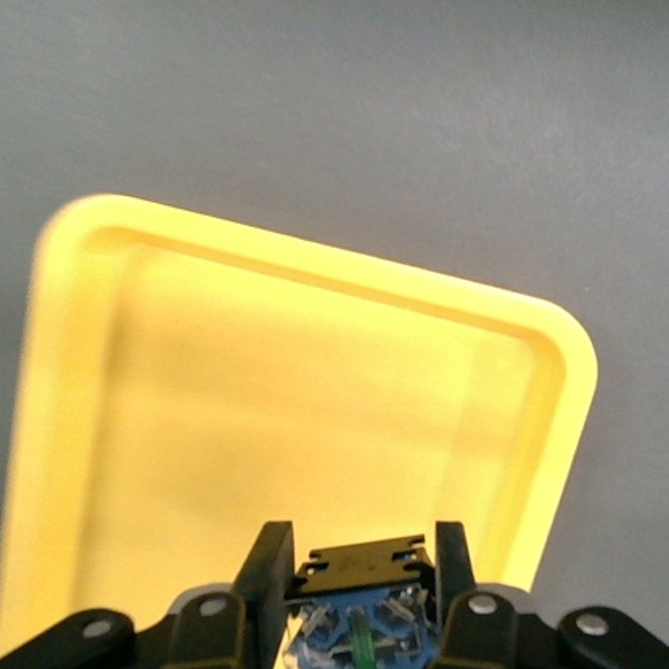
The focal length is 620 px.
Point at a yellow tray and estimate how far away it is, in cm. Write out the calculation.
Position in the image: (230, 377)
Opposite edges: (16, 422), (563, 485)
Apparent size = √((563 - 16)² + (485 - 422)²) = 551 px
Physical size ≈ 26.3 cm
Depth = focal length × physical size / apparent size = 620 × 26.3 / 551 = 29.6 cm
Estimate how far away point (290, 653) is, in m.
0.144
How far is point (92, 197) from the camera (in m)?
0.306
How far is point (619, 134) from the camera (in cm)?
28.9
